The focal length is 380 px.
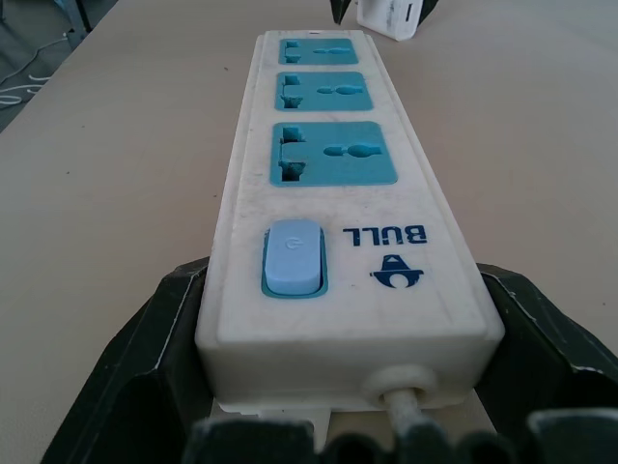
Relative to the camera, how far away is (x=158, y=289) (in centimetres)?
7.5

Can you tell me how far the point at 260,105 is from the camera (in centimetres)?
12.9

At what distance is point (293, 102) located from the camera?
13.3cm

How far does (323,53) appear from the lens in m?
0.163

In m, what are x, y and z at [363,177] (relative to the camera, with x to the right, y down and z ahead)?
(0.015, -0.014, 0.097)

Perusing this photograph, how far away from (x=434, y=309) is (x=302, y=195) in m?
0.041

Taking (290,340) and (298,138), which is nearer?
(290,340)

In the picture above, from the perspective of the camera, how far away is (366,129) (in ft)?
0.377

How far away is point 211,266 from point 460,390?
0.055 meters

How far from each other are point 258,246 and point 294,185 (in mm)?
23

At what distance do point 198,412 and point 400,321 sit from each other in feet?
0.128

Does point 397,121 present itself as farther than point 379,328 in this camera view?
Yes

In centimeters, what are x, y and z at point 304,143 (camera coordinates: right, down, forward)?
(0.0, -2.5, 10.9)

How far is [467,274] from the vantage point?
0.241 feet

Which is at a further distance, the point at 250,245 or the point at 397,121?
the point at 397,121

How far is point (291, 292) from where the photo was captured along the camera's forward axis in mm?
70

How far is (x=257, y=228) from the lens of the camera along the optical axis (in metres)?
0.084

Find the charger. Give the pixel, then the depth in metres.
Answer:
(391,18), 0.273 metres
